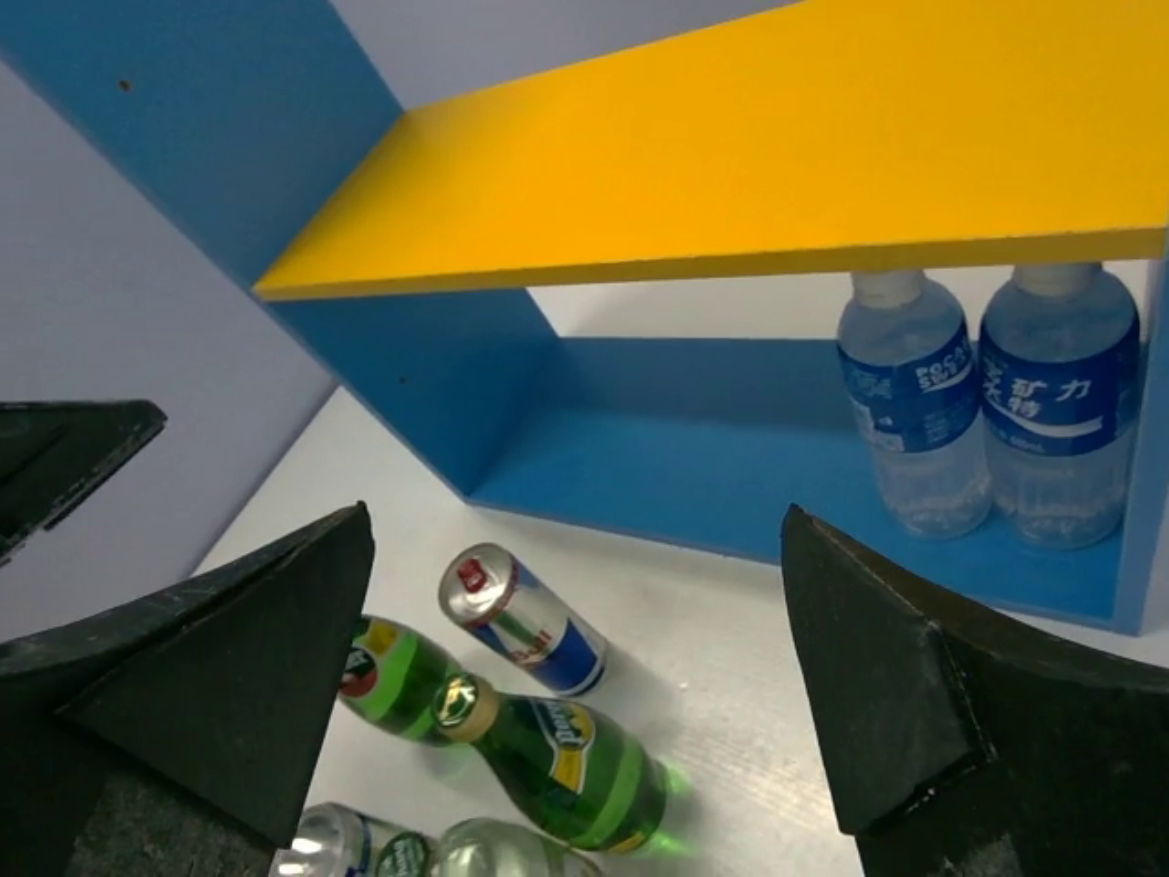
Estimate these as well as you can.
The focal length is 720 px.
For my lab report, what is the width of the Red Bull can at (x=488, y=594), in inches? 1.9 inches
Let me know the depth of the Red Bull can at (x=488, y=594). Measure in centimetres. 41.9 centimetres
